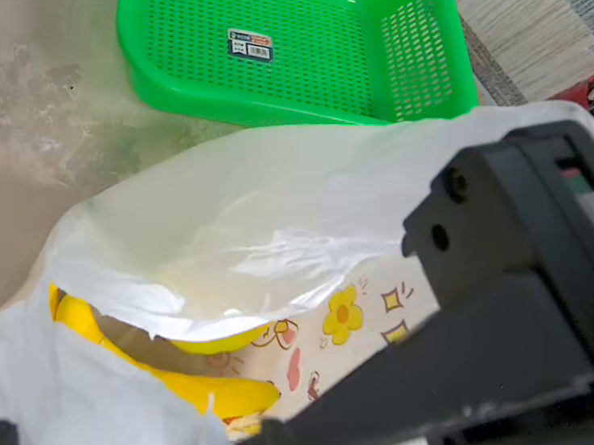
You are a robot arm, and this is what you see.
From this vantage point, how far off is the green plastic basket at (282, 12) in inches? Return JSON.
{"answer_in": 25.5}
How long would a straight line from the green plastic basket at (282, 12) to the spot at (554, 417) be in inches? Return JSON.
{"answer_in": 23.6}
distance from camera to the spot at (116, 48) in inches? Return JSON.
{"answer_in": 20.7}
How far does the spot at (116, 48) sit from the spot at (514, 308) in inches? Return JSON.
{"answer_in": 19.9}
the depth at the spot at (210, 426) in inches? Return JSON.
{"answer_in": 4.4}
